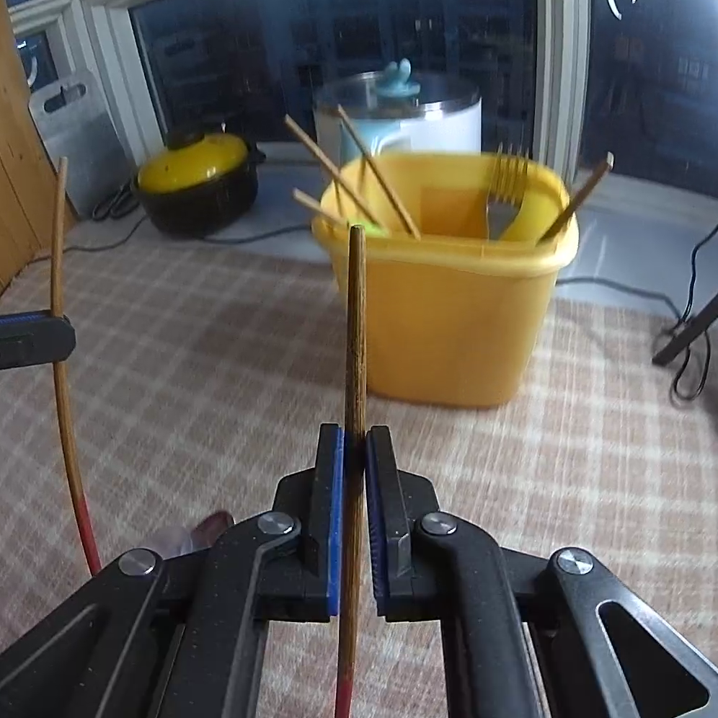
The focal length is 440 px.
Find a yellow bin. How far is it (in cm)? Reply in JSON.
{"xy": [451, 310], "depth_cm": 23.0}
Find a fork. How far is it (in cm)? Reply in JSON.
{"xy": [505, 194], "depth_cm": 27.7}
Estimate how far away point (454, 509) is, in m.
0.247
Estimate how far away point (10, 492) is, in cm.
27.2
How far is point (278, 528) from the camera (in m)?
0.078
